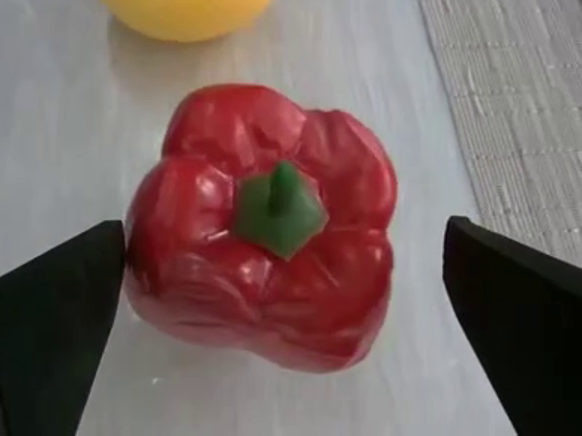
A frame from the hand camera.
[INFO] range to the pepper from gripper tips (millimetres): 10
